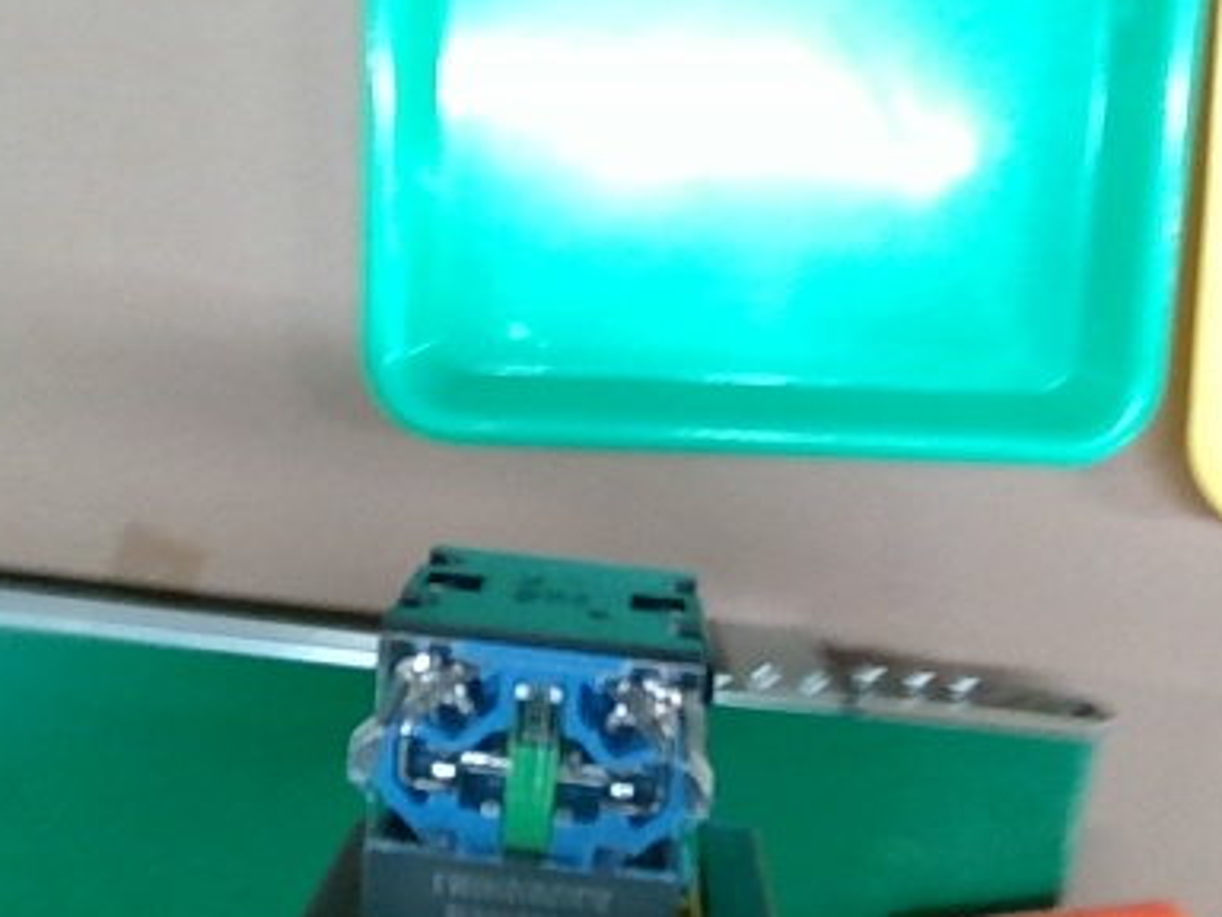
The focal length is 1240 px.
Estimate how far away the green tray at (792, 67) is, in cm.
37.5
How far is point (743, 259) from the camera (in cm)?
40.2
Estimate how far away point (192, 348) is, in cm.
40.3
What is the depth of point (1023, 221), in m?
0.401
